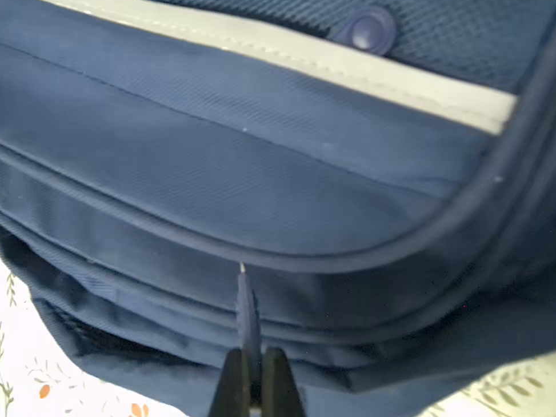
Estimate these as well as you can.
[INFO] the point at x=151, y=288 vs the point at x=229, y=357 nearer: The point at x=229, y=357
[INFO] depth reading for the point at x=100, y=401: 9.8 in
[INFO] straight-line distance the point at x=151, y=288 to the point at x=111, y=411: 5.4 in
[INFO] the point at x=242, y=251 camera distance: 4.5 in
[INFO] the point at x=36, y=316 camera distance: 10.7 in
[INFO] farther item, the point at x=142, y=190 vs the point at x=111, y=411: The point at x=111, y=411
[INFO] true distance the point at x=36, y=316 to the point at x=242, y=251: 9.1 in
